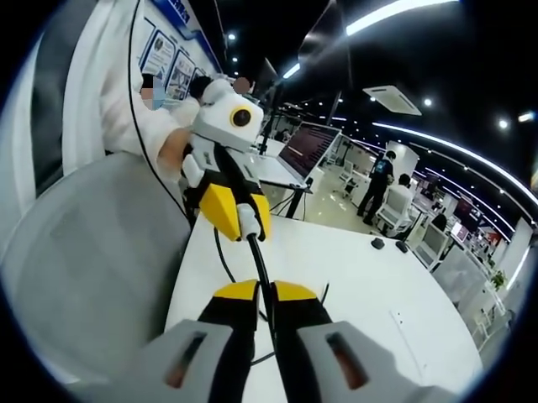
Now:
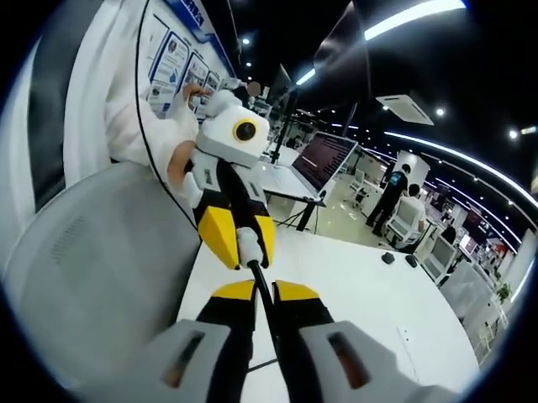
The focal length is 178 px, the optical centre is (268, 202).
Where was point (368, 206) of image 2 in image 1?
[358, 196]
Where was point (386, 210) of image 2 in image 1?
[376, 199]
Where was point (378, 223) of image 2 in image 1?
[369, 213]
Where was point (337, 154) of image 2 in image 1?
[322, 142]
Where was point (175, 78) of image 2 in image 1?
[162, 75]
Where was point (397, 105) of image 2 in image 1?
[384, 96]
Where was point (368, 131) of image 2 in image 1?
[356, 122]
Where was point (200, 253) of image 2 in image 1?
[191, 243]
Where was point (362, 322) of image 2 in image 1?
[355, 305]
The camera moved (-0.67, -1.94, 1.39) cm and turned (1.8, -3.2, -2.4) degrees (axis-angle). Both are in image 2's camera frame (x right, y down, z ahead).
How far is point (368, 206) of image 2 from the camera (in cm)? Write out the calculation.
Same point in image 1: (358, 196)
Lens distortion: too large to triangulate
Depth by eye ≈ 384.4 cm
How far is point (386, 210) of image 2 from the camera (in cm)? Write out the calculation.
Same point in image 1: (376, 199)
Lens distortion: too large to triangulate
Depth by eye ≈ 298.4 cm
